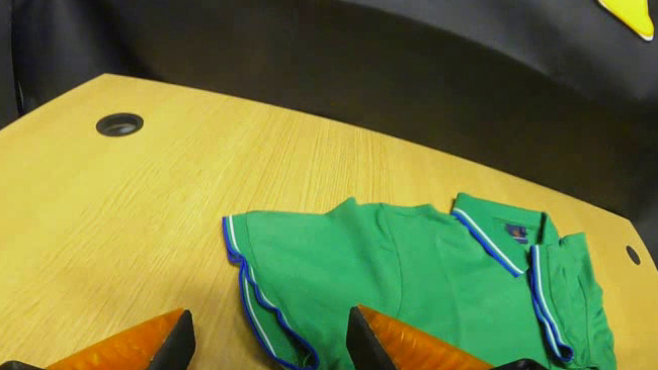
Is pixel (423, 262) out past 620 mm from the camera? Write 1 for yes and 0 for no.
0
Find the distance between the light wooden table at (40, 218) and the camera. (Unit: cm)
~17.2 cm.
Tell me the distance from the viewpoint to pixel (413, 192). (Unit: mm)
~347 mm.
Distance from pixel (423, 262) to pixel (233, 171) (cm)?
~19.3 cm.
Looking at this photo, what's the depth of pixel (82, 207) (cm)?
~19.8 cm.
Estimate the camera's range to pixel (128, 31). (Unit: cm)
~35.4 cm.
